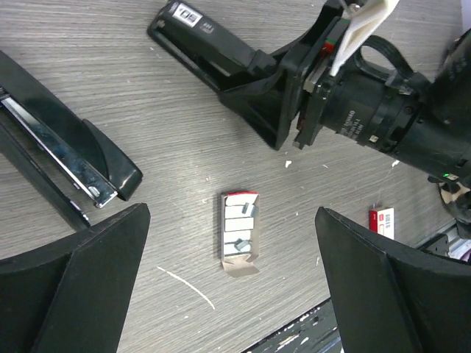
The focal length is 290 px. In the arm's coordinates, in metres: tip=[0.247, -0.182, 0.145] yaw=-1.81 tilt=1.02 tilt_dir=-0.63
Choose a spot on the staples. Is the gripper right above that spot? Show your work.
Staples: pixel (240, 234)
Where the gripper would land: (155, 198)
Error right in the picture ≈ 0.090 m
Error up in the picture ≈ -0.038 m
Picture right, in the arm's axes = (cos(yaw), sin(yaw)) = (cos(-1.81), sin(-1.81)) = (-0.237, -0.972)
Picture up, in the arm's axes = (-sin(yaw), cos(yaw)) = (0.972, -0.237)
Move = error right × picture right + error up × picture up = 0.090 × (-0.237, -0.972) + (-0.038) × (0.972, -0.237) = (-0.058, -0.078) m
New position = tip + move = (0.247, -0.182) + (-0.058, -0.078) = (0.189, -0.260) m
Distance to move = √((-0.058)² + (-0.078)²) = 0.097 m
Lined up (within 0.02 m)? 0.097 ≥ 0.02, so no
